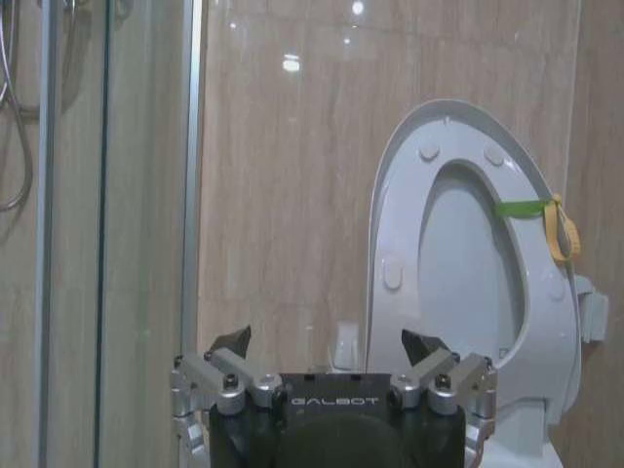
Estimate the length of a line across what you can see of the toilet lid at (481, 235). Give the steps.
Real size ≈ 32.4 cm
Edge pixels: (370, 237), (543, 234)
Size in pixels = sqrt((543 - 370)^2 + (237 - 234)^2) = 173 px
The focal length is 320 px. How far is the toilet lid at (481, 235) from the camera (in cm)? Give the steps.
Distance from the camera = focal length * real size / size in pixels = 320 * 32.4 / 173 = 59.9 cm
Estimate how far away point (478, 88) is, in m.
0.935
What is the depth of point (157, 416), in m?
0.792
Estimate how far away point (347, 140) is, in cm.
90.2
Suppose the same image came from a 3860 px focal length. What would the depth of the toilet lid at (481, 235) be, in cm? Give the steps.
Distance from the camera = focal length * real size / size in pixels = 3860 * 32.4 / 173 = 722.9 cm
